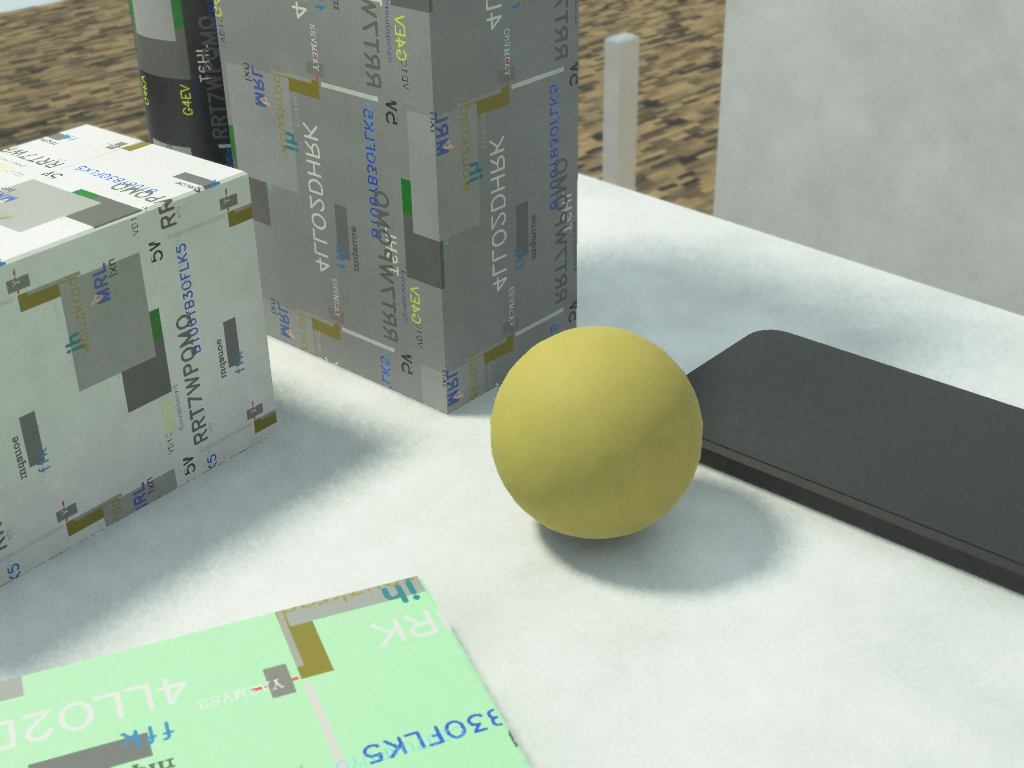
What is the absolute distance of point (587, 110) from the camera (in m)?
3.690

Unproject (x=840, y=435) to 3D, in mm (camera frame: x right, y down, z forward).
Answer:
(92, 14, 379)

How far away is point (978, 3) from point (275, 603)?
0.587 meters

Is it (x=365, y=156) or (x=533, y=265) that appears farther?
(x=533, y=265)

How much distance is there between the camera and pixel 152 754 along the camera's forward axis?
0.267 m

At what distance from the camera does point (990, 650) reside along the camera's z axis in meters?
0.311

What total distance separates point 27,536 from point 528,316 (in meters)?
0.164

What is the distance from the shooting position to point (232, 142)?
0.429 metres

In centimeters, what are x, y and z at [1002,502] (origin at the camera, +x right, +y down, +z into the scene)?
(12.7, 3.1, 34.9)

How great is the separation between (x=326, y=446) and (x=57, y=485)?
81 mm

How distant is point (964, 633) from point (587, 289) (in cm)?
20.9

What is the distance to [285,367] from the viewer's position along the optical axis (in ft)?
1.435

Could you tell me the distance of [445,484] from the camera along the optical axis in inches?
14.78

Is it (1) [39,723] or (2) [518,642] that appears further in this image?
(2) [518,642]

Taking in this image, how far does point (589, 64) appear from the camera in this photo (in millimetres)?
4085

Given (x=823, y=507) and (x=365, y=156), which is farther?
(x=365, y=156)

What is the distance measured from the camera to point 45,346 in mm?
326

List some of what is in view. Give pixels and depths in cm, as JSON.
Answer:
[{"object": "ball", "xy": [596, 432], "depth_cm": 31.9}]
